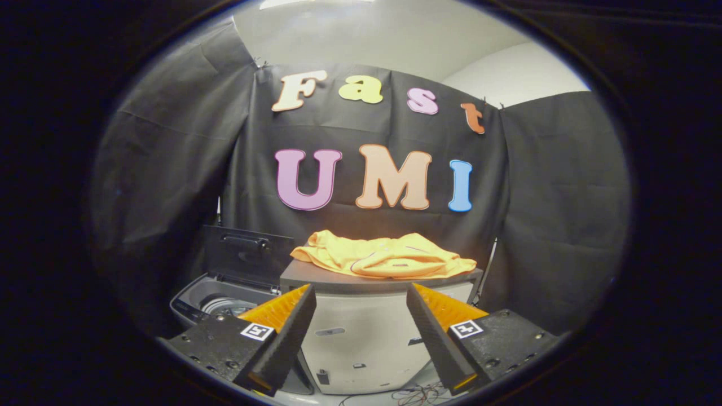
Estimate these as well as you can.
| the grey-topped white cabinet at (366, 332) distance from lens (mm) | 264 |
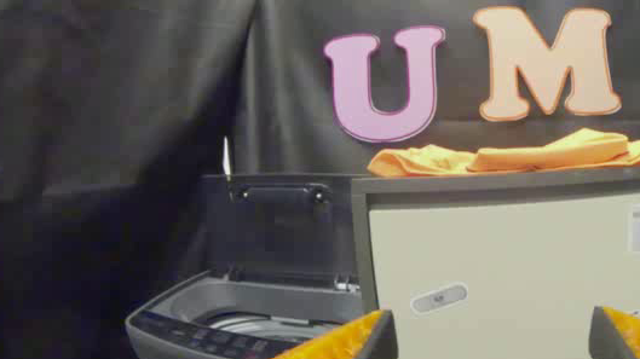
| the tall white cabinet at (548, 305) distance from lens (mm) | 316 |
